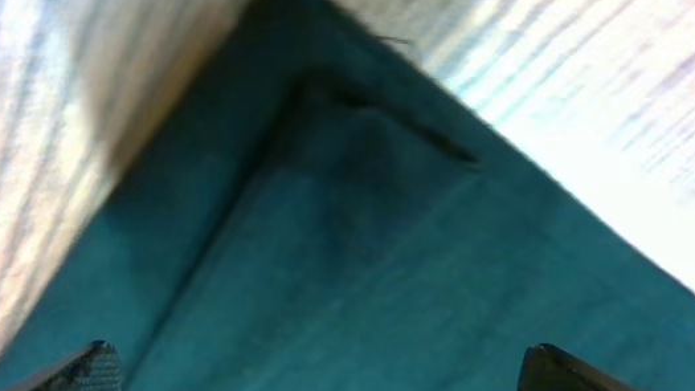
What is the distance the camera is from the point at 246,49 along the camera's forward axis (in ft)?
0.42

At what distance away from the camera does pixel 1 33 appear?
0.377 feet

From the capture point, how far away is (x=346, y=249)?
16.7 centimetres

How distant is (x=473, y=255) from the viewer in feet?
0.58

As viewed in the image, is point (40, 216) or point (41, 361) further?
point (41, 361)

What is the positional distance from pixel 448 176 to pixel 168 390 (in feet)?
0.51

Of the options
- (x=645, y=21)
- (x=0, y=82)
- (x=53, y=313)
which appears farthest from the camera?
(x=53, y=313)

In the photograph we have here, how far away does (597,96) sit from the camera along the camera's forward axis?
0.495 ft

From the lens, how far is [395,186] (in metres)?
0.16

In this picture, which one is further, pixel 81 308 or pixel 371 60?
pixel 81 308

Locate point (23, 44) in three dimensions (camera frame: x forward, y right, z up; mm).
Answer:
(117, -93, 43)

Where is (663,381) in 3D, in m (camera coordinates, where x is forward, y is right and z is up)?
(0.237, 0.169, -0.100)

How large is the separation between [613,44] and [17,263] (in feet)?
0.72

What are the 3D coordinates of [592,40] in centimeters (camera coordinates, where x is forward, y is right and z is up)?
(14.1, 7.7, 4.9)

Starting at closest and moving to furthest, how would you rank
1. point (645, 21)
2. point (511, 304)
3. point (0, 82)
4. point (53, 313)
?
point (0, 82) → point (645, 21) → point (53, 313) → point (511, 304)

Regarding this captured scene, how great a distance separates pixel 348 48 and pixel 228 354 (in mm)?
137

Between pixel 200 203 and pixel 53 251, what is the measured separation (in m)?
0.06

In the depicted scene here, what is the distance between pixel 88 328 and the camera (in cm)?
16.7

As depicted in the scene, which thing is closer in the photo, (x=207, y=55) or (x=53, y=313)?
(x=207, y=55)

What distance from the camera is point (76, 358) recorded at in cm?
7.6

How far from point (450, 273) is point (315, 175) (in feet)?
0.24

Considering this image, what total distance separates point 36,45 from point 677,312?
280mm

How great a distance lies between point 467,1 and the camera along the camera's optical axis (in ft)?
0.43
